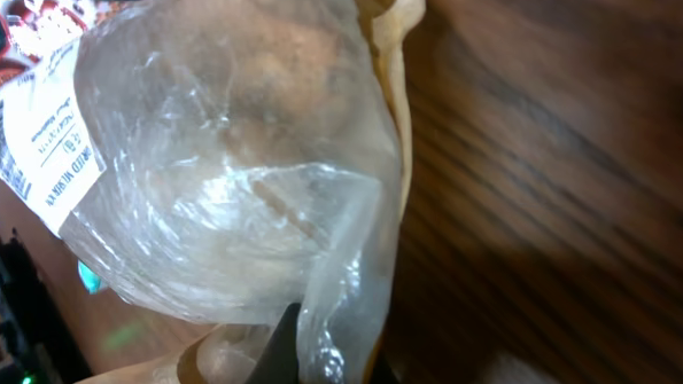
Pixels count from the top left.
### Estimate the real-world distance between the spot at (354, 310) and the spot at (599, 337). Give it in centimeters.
5.0 centimeters.

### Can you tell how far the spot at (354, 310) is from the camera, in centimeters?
8.2 centimeters.

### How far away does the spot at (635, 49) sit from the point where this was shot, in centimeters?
6.4 centimeters.

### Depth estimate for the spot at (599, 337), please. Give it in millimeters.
77 millimeters.

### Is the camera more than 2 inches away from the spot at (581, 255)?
Yes.

